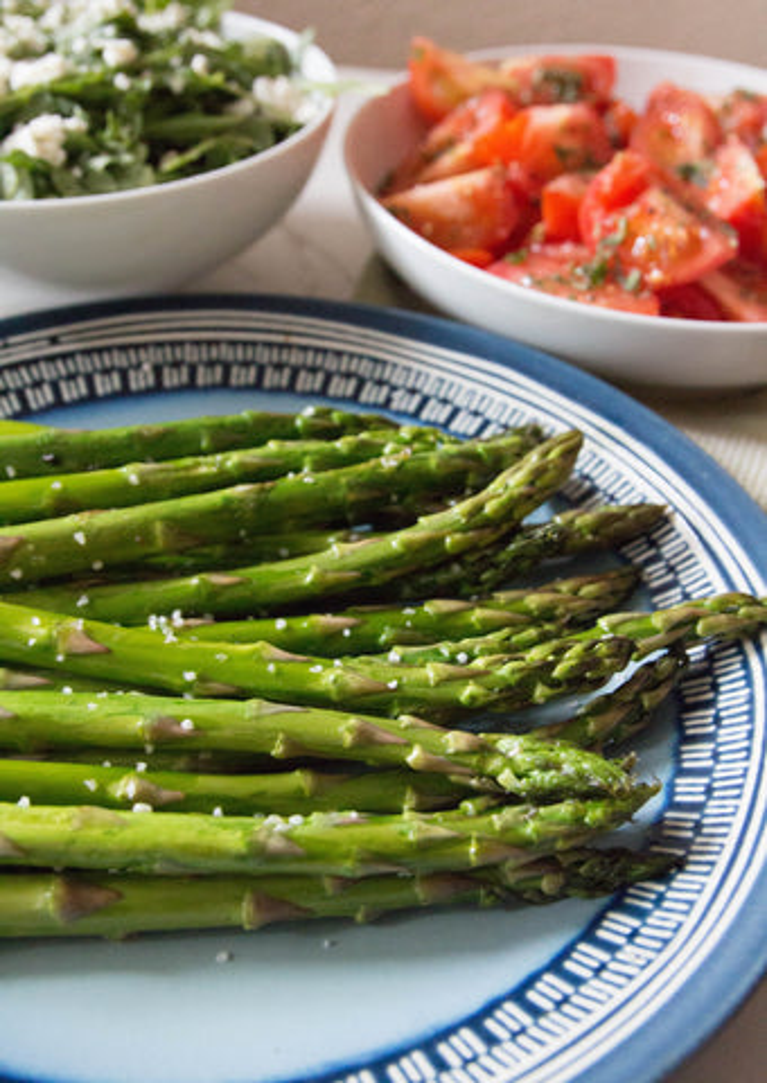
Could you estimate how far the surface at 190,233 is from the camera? Approximately 0.464 metres.
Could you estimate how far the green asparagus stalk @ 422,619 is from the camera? Approximately 0.378 metres.
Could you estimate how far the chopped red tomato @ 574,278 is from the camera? Approximately 0.476 metres.
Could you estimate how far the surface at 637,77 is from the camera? Approximately 0.582 metres.
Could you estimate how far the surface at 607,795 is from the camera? Approximately 0.339 metres.
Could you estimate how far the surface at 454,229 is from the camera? Approximately 0.500 metres.
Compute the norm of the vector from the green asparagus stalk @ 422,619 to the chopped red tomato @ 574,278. Approximately 0.144 metres.
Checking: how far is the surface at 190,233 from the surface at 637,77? Approximately 0.205 metres.
